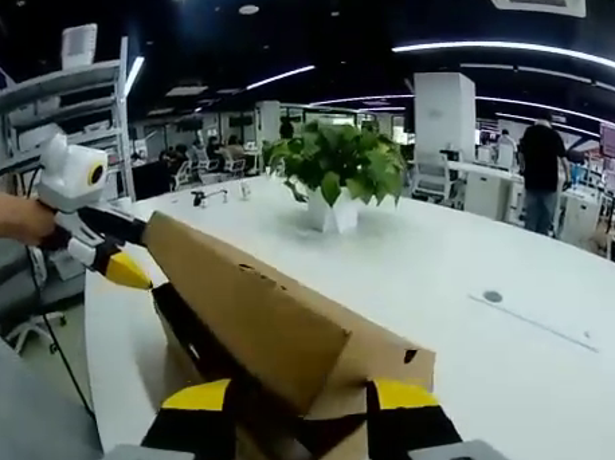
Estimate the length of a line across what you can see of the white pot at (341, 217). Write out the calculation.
Physical size ≈ 13.7 cm
Edge pixels: (309, 210), (359, 210)
Apparent size = 359 − 309 = 50 px
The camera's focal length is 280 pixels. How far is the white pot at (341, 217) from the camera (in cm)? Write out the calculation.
Distance = focal length × physical size ÷ apparent size = 280 × 13.7 ÷ 50 = 76.7 cm
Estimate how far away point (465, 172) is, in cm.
273.1
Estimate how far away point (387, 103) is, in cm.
542.3
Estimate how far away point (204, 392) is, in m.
0.093
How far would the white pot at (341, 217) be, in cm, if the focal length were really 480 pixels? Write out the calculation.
Distance = focal length × physical size ÷ apparent size = 480 × 13.7 ÷ 50 = 131.5 cm
